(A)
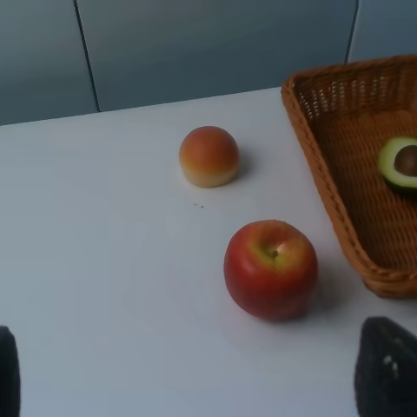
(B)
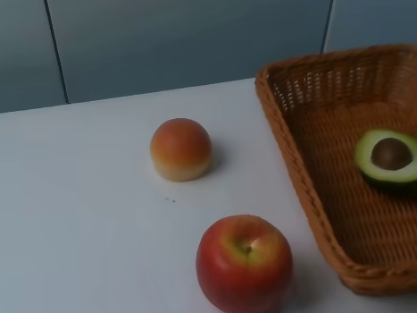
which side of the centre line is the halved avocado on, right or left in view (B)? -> right
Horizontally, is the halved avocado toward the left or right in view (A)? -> right
